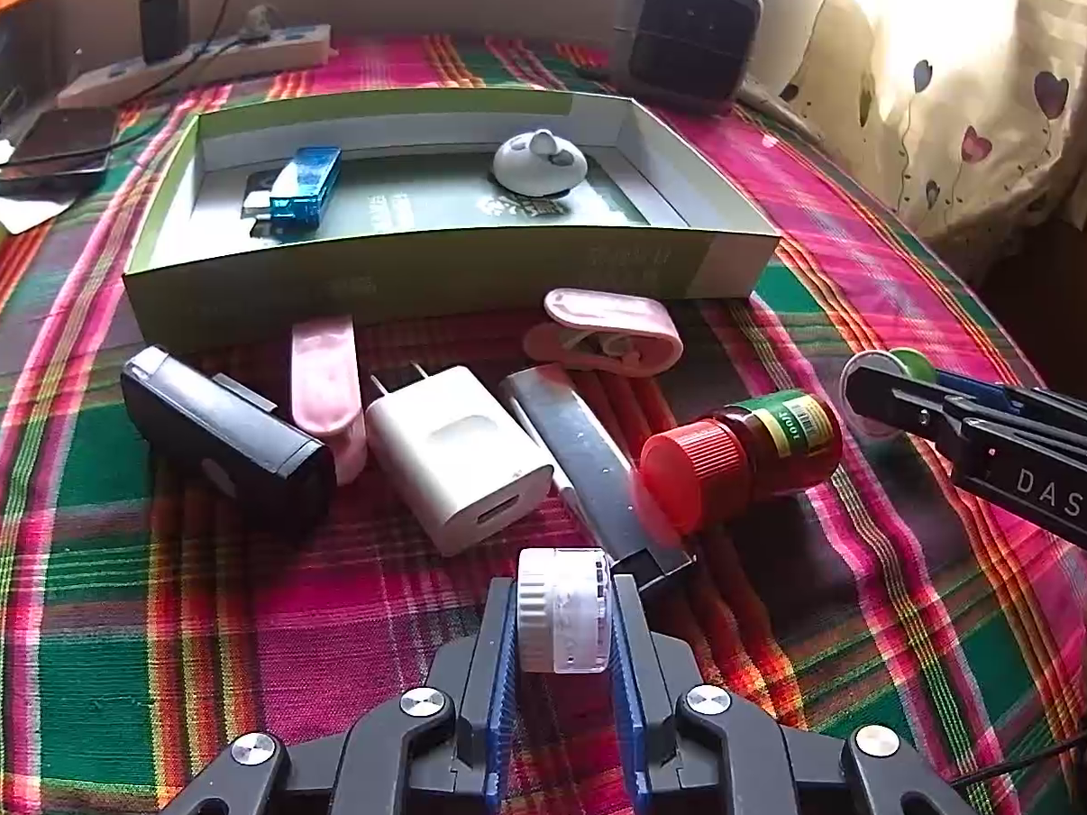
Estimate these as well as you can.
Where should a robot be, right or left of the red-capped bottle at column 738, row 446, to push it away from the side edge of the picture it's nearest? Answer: Right.
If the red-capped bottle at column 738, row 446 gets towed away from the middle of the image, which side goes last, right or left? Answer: Left.
